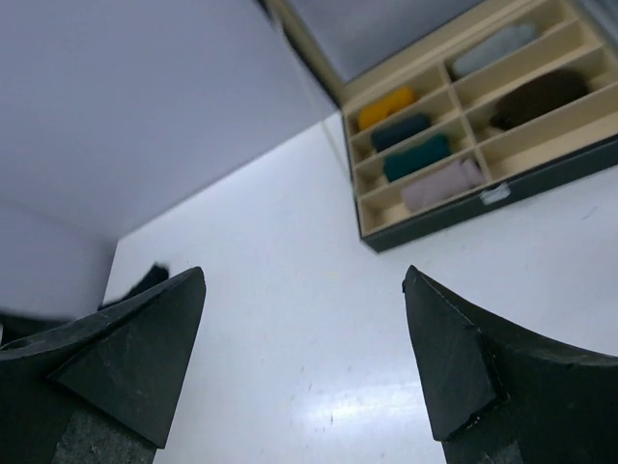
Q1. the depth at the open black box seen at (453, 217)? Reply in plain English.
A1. Approximately 464 mm.

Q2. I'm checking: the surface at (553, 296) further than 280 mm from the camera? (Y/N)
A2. Y

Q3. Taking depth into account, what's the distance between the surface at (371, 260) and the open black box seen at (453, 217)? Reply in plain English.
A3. About 125 mm apart.

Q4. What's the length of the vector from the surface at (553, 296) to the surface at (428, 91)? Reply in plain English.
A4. Somewhere around 354 mm.

